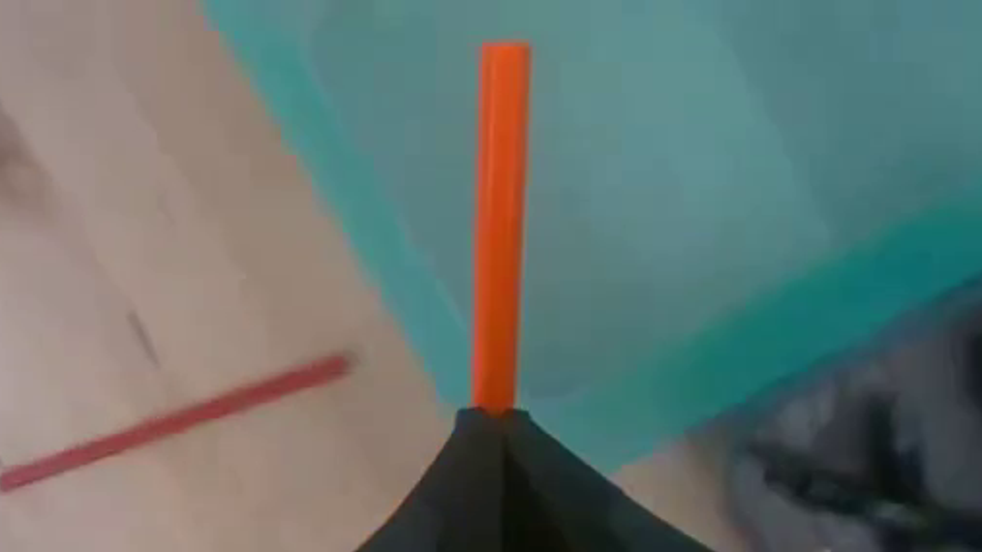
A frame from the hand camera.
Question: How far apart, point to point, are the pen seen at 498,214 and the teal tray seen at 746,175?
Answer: From the pen seen at 498,214 to the teal tray seen at 746,175 it is 0.156 meters.

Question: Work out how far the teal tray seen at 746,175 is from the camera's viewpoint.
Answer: The z-distance from the camera to the teal tray seen at 746,175 is 0.214 meters.

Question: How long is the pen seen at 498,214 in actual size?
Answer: The length of the pen seen at 498,214 is about 0.057 meters.

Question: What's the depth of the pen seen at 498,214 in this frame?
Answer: The pen seen at 498,214 lies at roughly 0.097 meters from the camera.

